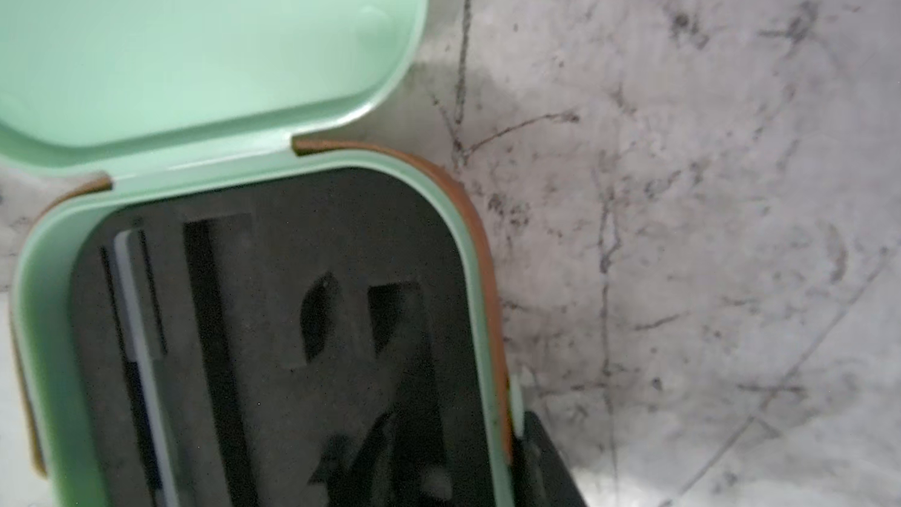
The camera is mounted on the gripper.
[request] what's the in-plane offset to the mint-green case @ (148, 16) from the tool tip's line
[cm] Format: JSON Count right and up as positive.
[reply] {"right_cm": -6.3, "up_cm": 8.4}
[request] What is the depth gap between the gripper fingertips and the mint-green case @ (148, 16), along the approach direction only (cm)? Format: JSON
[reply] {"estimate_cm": 2.6}
